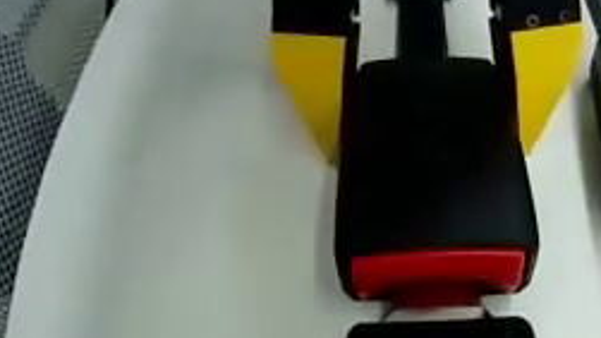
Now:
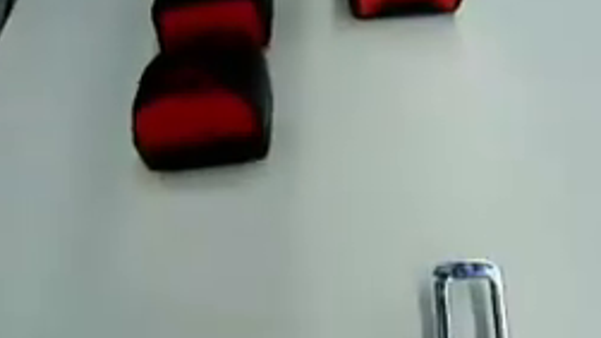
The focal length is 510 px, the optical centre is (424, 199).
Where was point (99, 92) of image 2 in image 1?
[231, 305]
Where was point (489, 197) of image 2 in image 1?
out of view
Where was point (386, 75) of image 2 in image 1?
out of view
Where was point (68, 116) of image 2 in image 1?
out of view
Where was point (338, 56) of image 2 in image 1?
out of view
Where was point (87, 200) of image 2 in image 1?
out of view
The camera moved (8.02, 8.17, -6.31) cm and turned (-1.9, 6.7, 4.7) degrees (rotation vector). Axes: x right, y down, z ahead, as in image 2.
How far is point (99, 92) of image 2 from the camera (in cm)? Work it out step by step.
In image 1: (231, 305)
Lens distortion: too large to triangulate
Estimated depth ≈ 19.8 cm
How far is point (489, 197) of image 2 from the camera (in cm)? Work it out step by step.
In image 1: out of view, so can't triangulate
Estimated depth ≈ 18.9 cm
